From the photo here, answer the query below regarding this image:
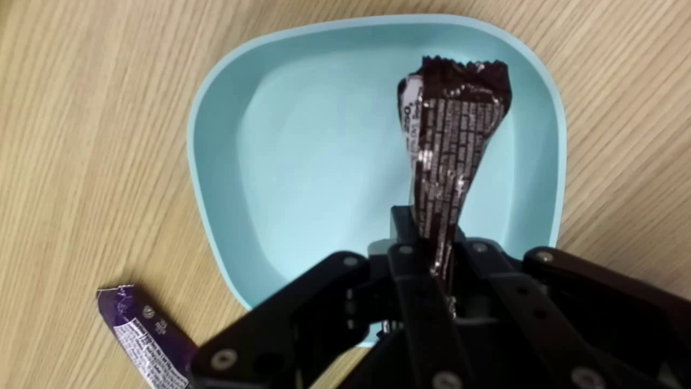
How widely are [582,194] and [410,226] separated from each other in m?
0.14

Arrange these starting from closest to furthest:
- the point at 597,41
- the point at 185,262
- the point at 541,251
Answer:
1. the point at 541,251
2. the point at 597,41
3. the point at 185,262

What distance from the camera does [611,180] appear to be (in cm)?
22.0

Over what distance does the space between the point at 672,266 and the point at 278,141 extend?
0.25m

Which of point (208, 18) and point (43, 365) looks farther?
point (43, 365)

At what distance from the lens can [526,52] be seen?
0.565 feet

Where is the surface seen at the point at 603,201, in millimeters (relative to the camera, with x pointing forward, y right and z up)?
(226, 145, -4)

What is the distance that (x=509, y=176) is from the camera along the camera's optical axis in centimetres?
22.5

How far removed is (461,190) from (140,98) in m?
0.20

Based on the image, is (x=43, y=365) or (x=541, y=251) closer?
(x=541, y=251)

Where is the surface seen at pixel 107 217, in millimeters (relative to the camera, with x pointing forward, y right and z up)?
(271, -165, -16)

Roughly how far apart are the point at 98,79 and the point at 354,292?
209 mm

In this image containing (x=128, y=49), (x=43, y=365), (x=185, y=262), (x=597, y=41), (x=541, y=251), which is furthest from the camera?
(x=43, y=365)

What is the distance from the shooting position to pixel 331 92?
0.22 meters

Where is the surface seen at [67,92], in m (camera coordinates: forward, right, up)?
(0.236, -0.167, 0.061)

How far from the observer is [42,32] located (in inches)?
8.77

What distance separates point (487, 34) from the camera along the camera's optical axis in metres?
0.18

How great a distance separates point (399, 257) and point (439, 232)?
0.02 metres

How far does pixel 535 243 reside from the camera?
220mm

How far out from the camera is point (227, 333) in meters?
0.09

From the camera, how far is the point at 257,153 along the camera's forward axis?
0.24m

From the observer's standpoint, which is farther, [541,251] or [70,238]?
[70,238]

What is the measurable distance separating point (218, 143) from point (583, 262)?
0.594 ft
